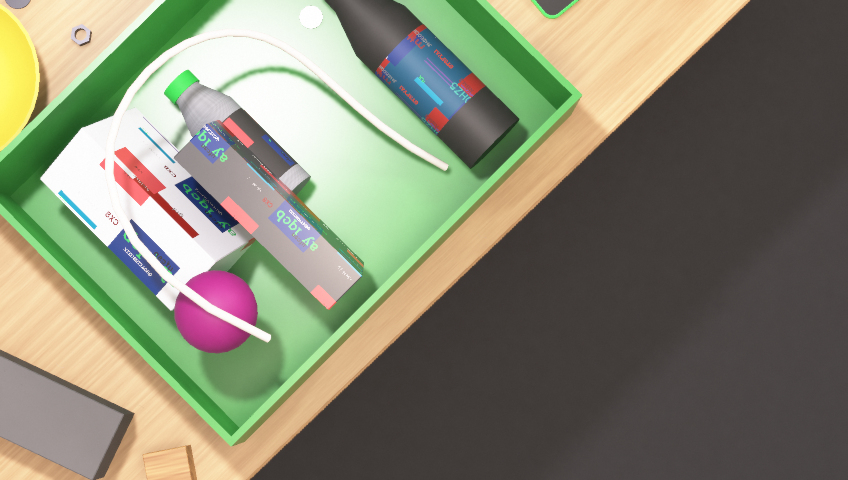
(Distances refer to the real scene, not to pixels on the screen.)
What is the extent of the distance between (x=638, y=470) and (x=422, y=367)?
0.931 ft

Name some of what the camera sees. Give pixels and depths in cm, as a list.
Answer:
- box (147,202): 154.7 cm

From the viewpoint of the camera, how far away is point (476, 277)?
7.502 feet

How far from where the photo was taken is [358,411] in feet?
7.462

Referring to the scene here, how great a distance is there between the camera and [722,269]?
228.8 cm

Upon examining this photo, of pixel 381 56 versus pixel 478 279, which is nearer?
pixel 381 56

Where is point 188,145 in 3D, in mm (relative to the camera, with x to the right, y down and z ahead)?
(-186, -75, 1512)

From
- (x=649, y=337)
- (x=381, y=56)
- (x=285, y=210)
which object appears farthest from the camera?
(x=649, y=337)

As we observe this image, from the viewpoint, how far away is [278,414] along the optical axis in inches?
64.93

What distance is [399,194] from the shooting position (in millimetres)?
1660

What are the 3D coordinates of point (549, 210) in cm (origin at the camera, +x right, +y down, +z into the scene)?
(15.0, -3.5, 229.3)

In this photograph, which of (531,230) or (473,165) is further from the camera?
(531,230)

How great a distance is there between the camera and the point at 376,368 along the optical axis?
2.278 m

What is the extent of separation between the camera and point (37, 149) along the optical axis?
1606 millimetres

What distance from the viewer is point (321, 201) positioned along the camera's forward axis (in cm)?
166.0

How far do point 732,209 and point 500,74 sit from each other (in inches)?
27.67

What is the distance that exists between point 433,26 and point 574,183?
658mm

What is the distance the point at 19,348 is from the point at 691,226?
93.2 centimetres
